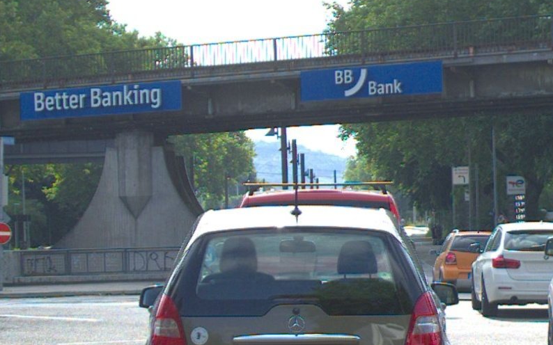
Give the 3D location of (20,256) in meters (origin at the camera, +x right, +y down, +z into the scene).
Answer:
(-7.13, 2.32, 66.74)

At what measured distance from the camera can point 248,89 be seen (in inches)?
2952

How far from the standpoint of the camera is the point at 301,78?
73708 millimetres

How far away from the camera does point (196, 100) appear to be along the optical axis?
251 feet

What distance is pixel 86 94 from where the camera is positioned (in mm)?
77402

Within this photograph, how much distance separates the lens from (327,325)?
13069mm

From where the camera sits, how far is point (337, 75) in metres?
71.4

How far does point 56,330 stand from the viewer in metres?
29.8

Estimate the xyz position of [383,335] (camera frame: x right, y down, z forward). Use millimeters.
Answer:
(586, 892, 13067)

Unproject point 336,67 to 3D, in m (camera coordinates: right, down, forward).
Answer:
(1.81, -3.13, 71.35)

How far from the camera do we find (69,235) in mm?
76937

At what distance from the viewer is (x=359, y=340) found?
12923mm
